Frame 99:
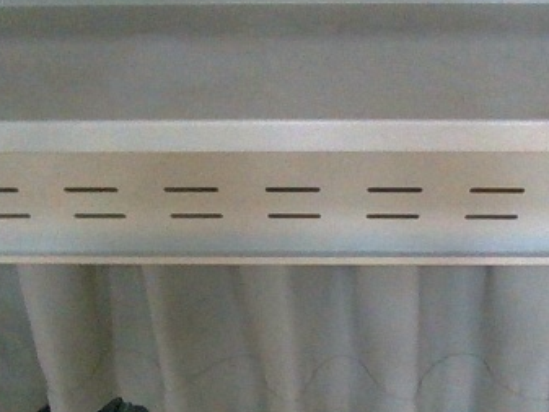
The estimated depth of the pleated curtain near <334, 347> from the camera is 731 mm.
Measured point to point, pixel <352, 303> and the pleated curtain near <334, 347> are 55 mm apart.
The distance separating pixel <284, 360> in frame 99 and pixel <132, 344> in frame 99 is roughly 190 mm.
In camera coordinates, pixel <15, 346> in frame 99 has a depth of 784 mm.
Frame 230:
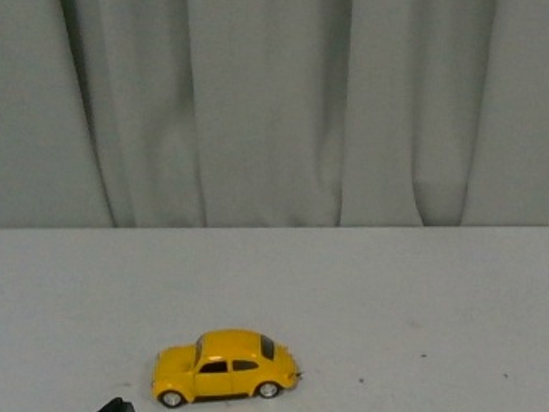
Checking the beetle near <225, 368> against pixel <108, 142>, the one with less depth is the beetle near <225, 368>.
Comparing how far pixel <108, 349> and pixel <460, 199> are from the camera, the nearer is pixel <108, 349>.
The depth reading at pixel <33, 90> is 600 mm.
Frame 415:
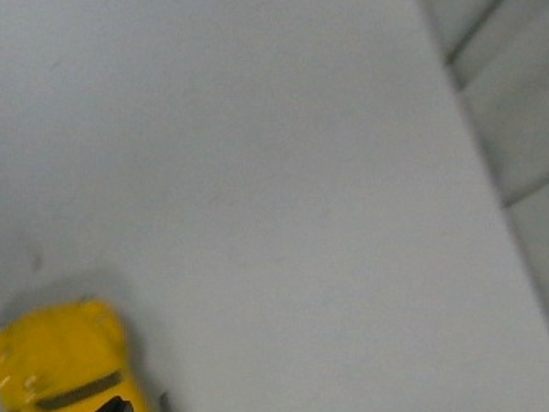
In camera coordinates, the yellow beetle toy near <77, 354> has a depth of 227 mm.
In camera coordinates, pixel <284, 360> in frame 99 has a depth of 707 mm.
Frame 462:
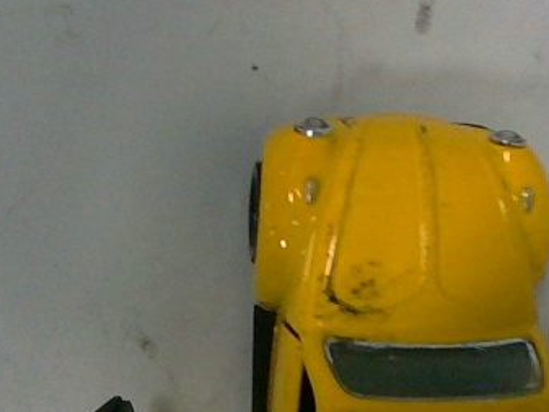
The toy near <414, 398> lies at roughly 78 mm from the camera.
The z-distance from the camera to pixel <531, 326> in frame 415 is 353 mm.
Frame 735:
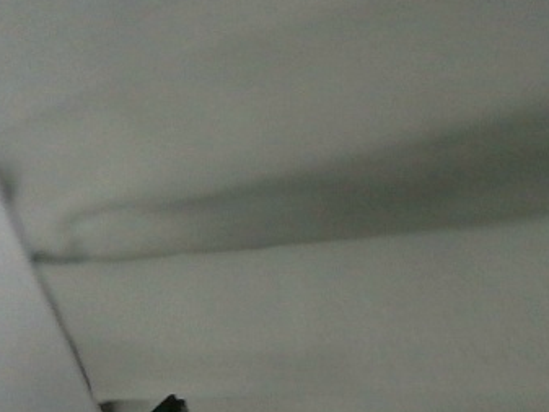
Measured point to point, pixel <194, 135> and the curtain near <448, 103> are 107 mm apart.
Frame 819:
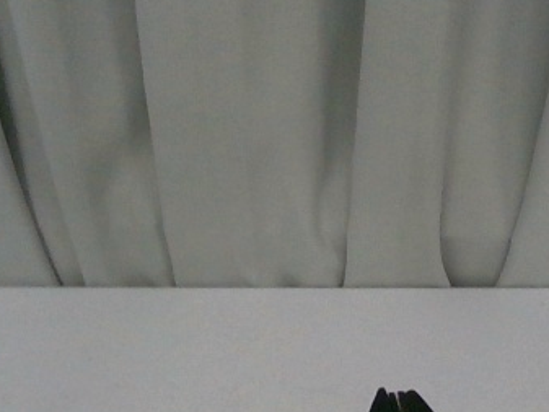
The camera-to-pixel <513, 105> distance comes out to 441 mm.
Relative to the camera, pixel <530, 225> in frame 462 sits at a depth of 93 mm.
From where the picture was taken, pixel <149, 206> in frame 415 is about 300 mm away.
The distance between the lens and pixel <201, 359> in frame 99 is 743 mm.
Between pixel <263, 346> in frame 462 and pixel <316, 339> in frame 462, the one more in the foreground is pixel <316, 339> in frame 462.
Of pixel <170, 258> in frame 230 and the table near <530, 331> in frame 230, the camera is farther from pixel <170, 258> in frame 230.
